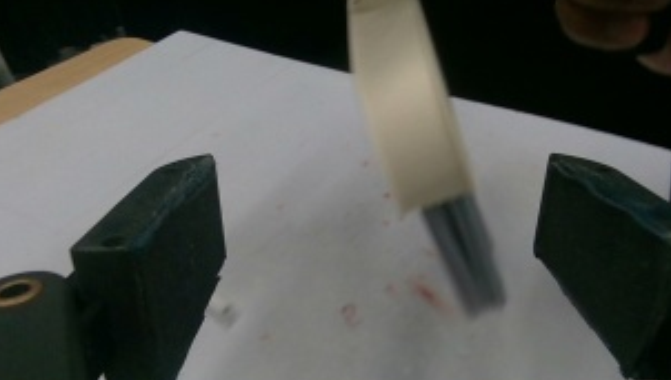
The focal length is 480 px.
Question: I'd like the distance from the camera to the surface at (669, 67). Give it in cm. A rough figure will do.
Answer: The camera is 17 centimeters from the surface at (669, 67).

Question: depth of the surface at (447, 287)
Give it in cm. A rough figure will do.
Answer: The surface at (447, 287) sits about 27 centimeters away.

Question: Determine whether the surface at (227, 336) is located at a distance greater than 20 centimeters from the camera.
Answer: Yes

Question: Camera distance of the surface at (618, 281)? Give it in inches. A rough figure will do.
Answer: I'd say 3 inches.

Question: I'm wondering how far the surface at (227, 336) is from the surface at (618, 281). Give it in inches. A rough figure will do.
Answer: Roughly 8 inches.

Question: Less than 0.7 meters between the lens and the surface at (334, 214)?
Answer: Yes

